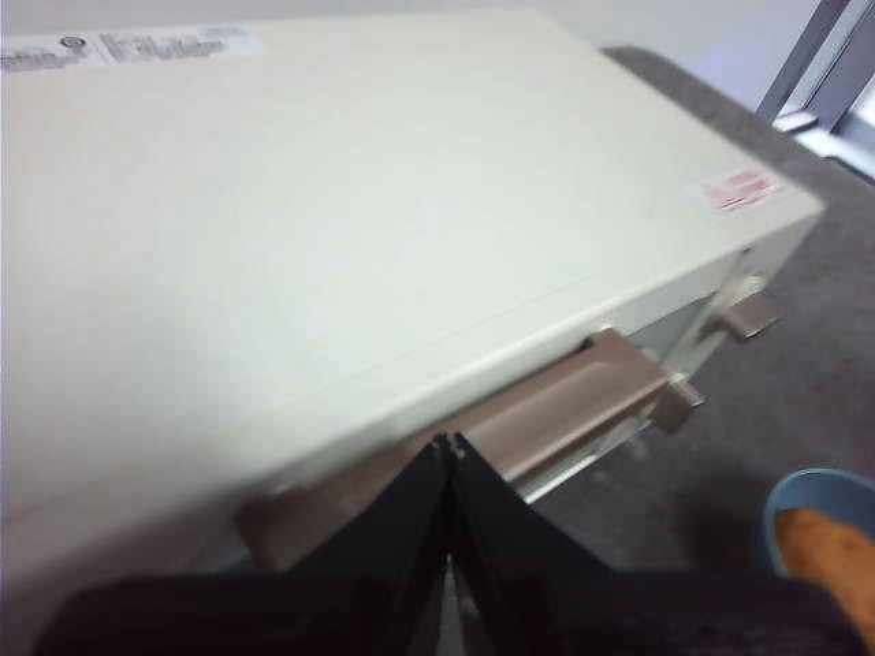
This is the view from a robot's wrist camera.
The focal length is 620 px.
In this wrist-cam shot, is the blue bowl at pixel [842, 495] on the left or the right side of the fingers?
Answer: right
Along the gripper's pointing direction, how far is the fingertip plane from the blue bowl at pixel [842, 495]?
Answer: about 21.8 cm
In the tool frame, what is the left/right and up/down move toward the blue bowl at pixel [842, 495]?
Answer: 24.2 cm to the right / 15.9 cm down
